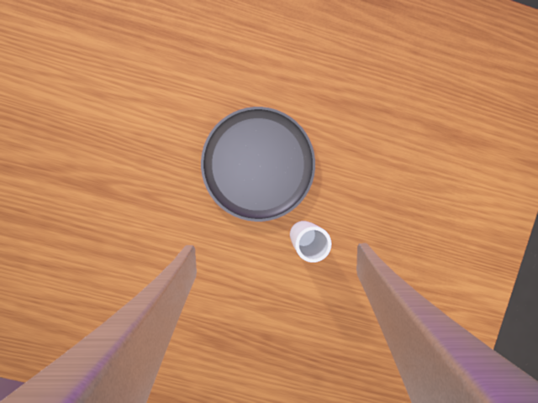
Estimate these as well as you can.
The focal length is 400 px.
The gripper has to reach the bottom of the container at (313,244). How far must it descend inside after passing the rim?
6.4 centimetres.

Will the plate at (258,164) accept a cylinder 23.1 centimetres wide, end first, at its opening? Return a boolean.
False

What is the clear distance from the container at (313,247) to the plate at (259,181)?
1.7 centimetres.

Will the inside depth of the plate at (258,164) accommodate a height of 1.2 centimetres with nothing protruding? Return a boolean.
False

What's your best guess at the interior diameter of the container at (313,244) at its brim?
3.2 centimetres.

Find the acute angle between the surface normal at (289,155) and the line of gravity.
0°.

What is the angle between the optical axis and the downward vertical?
6°.

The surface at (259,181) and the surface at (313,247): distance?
10.2 centimetres.

